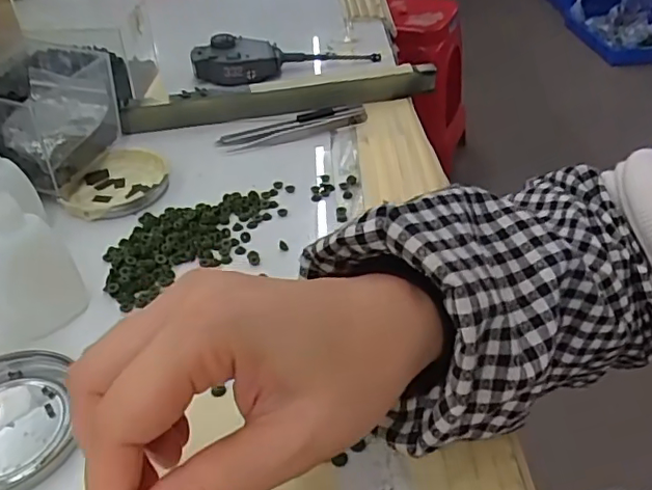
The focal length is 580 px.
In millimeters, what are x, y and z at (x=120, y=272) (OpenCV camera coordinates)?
(-125, 17, 356)

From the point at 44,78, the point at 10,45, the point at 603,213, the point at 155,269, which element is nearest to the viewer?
the point at 603,213

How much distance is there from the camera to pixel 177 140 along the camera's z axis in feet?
1.60

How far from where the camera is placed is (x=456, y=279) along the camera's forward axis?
0.20 meters

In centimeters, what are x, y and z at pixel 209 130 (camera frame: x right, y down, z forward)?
(-10.1, -9.9, 50.1)

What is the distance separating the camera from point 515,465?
25.7 centimetres

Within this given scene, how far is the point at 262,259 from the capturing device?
1.219 feet

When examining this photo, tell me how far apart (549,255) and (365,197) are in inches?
7.31

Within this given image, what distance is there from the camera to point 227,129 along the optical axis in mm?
498

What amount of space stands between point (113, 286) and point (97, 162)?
0.15 meters

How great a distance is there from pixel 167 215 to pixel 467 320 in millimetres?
269

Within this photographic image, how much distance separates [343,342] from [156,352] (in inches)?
2.23

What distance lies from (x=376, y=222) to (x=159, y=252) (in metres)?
0.20

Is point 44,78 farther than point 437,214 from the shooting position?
Yes

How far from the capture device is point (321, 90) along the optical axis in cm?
51.5

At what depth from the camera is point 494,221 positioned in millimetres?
250

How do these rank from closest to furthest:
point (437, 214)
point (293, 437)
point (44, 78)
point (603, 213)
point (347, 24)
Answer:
point (293, 437) < point (437, 214) < point (603, 213) < point (44, 78) < point (347, 24)

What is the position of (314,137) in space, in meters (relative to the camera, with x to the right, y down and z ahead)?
(-0.010, -0.091, 0.490)

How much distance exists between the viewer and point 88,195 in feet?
1.43

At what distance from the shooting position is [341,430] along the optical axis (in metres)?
0.18

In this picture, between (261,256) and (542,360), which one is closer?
(542,360)

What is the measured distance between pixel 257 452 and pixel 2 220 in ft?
0.66

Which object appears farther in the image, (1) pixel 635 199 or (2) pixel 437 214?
(1) pixel 635 199
